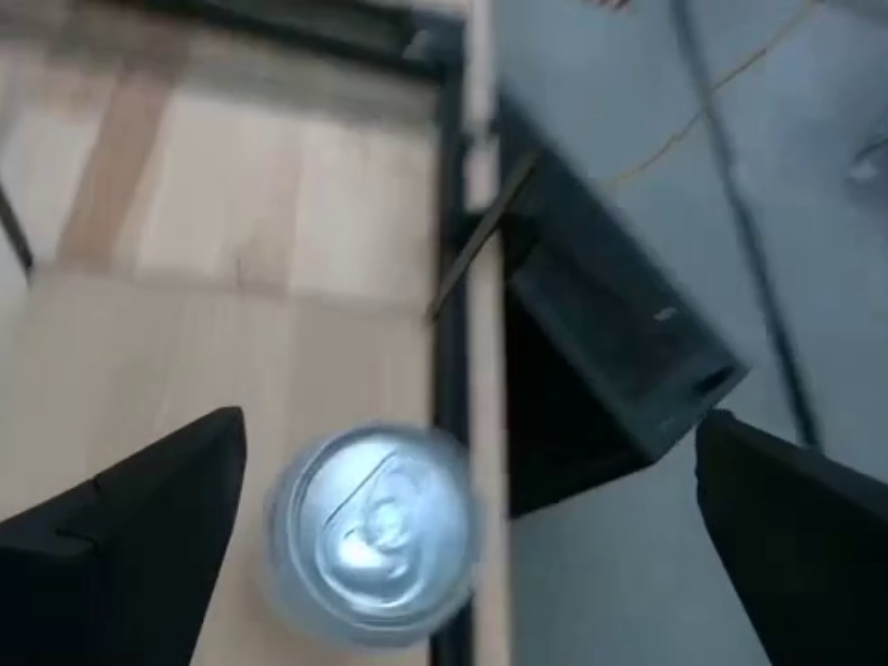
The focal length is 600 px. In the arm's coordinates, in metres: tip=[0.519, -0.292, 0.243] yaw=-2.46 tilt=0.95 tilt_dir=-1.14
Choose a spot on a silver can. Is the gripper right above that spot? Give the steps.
Silver can: pixel (370, 530)
Spot straight below the gripper: (380, 522)
Gap right in the image ≈ -0.002 m
Gap up in the image ≈ -0.002 m
Image right, in the arm's axes = (cos(yaw), sin(yaw)) = (cos(-2.46), sin(-2.46)) = (-0.777, -0.630)
Image up, in the arm's axes = (-sin(yaw), cos(yaw)) = (0.630, -0.777)
Move = gap right × image right + gap up × image up = -0.002 × (-0.777, -0.630) + (-0.002) × (0.630, -0.777) = (0.000, 0.003) m
Target = tip + move = (0.519, -0.292) + (0.000, 0.003) = (0.519, -0.289) m
Length of the move = √(0.000² + 0.003²) = 0.003 m
Lined up (within 0.02 m)? 0.003 < 0.02, so yes
